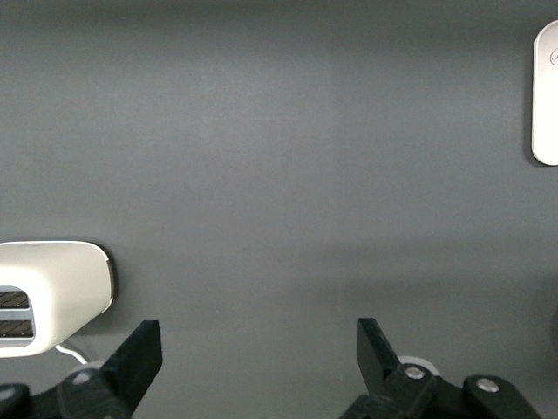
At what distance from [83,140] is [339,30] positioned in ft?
1.519

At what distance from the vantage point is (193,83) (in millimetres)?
552

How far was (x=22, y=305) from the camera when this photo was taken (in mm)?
465

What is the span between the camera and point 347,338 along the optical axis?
0.605 metres

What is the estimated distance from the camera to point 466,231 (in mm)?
571

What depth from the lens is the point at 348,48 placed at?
21.13 inches

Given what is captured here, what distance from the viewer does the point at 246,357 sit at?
2.024 feet

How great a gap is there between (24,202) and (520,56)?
86.4 cm

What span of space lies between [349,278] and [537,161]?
0.364 m

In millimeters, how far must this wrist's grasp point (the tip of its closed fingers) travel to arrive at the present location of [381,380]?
67

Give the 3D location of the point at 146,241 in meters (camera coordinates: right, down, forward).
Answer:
(-0.237, 0.049, 0.592)

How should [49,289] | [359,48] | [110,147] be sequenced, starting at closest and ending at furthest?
1. [49,289]
2. [359,48]
3. [110,147]

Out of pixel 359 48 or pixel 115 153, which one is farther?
pixel 115 153

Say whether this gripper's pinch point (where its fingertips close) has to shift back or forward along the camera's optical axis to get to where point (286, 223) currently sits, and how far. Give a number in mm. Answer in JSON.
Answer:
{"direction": "forward", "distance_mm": 415}

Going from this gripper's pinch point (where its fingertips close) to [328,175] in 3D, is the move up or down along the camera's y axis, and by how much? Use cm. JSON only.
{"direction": "up", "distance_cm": 12.5}

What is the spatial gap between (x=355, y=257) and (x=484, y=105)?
0.325 meters

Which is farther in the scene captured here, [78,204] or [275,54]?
[78,204]

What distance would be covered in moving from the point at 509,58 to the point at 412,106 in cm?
16.6

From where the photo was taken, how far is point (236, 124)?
559 mm

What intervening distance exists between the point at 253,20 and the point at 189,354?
588 mm

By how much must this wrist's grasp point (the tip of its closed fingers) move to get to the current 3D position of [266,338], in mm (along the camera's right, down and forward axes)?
(-17, 164, 446)

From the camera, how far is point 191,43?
544 mm

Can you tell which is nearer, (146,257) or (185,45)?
(185,45)

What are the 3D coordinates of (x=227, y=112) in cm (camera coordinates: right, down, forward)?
(-8.9, -16.7, 55.7)

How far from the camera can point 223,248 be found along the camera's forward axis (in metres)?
0.589

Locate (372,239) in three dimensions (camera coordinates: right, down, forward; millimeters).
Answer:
(156, 45, 578)

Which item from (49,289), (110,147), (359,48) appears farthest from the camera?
(110,147)
